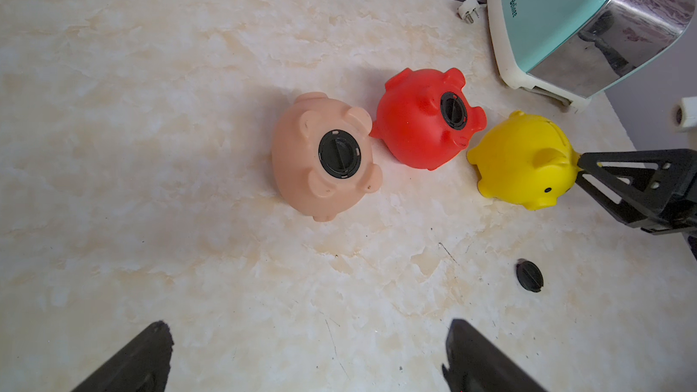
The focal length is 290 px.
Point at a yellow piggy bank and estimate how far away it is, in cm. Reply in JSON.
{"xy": [526, 159], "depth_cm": 35.4}
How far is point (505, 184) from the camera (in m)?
0.379
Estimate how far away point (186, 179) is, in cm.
31.3
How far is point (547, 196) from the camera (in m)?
0.357
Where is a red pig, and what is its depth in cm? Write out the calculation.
Position in the image: (426, 125)
Edges: (397, 75), (451, 158)
Apparent size = sqrt((451 - 397)**2 + (158 - 75)**2) = 99 px
True size ~ 11.3 cm
Depth = focal length * true size / apparent size = 290 * 11.3 / 99 = 33.1 cm
